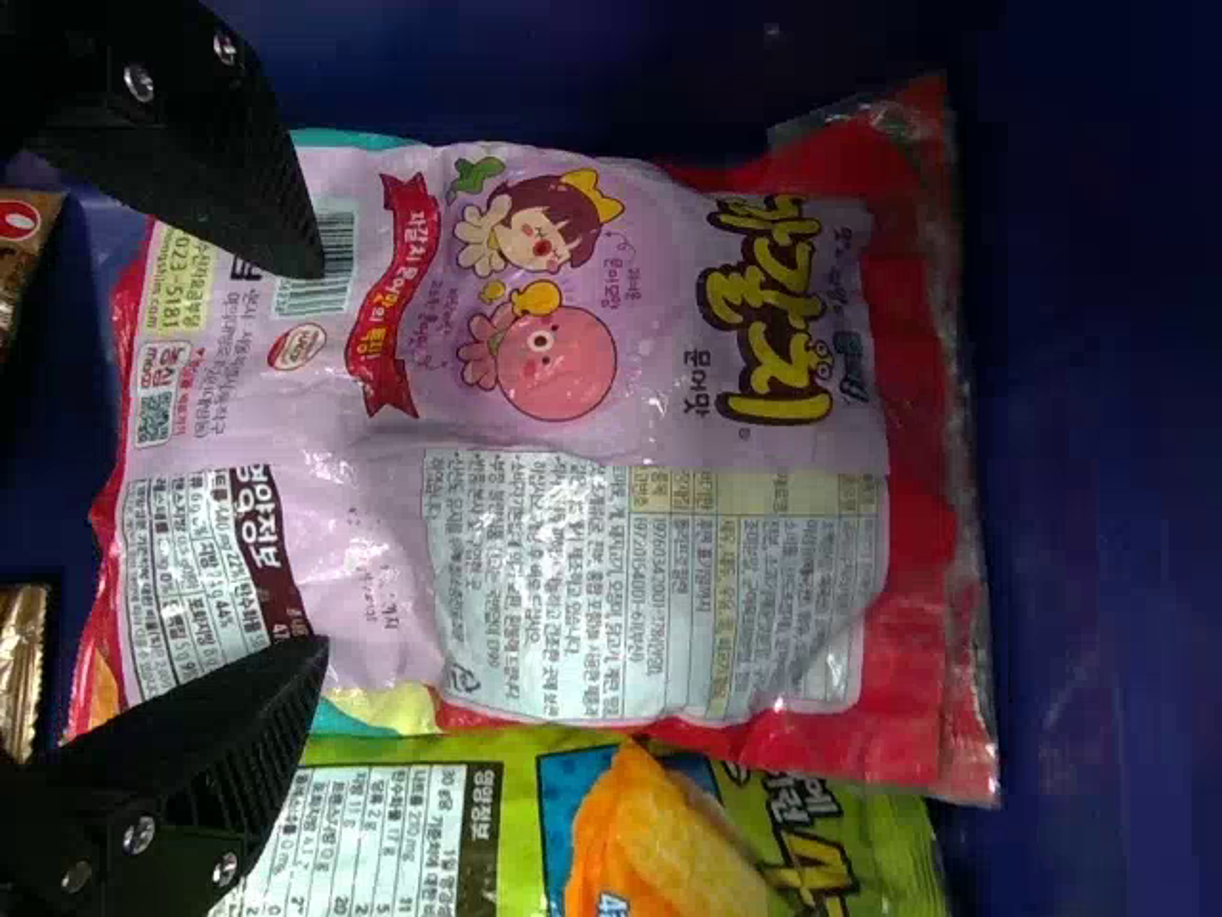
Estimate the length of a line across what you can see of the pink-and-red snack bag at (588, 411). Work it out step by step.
Real size ≈ 19.9 cm
Edges: (123, 374), (968, 443)
Size in pixels = √((968 - 123)² + (443 - 374)²) = 848 px
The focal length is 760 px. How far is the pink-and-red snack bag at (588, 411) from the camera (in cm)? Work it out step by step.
Distance from the camera = focal length × real size / size in pixels = 760 × 19.9 / 848 = 17.8 cm
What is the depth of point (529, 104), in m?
0.20
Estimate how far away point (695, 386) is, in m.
0.17
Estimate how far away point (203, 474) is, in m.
0.16
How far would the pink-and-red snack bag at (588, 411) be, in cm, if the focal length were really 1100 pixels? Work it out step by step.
Distance from the camera = focal length × real size / size in pixels = 1100 × 19.9 / 848 = 25.8 cm
